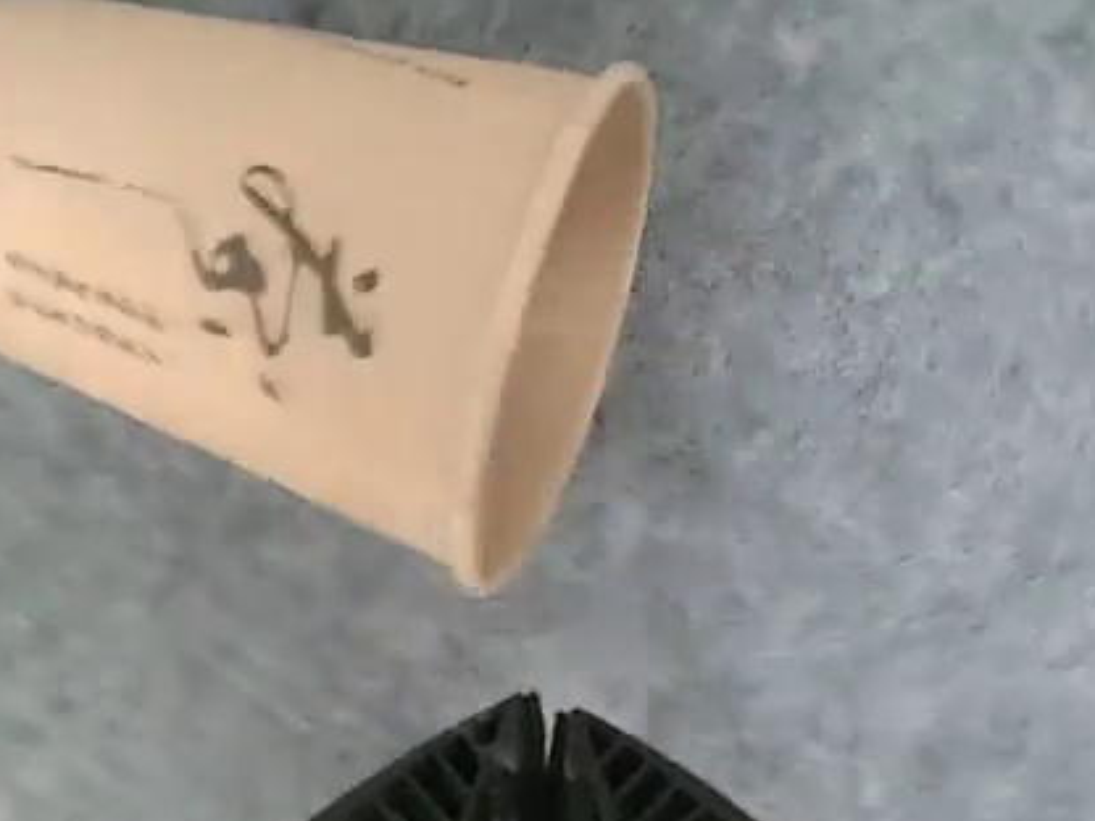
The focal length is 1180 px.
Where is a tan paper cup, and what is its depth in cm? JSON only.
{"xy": [332, 256], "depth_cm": 13.7}
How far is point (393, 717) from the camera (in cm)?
22.1
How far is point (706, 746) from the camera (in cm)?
21.9
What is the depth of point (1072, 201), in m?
0.20
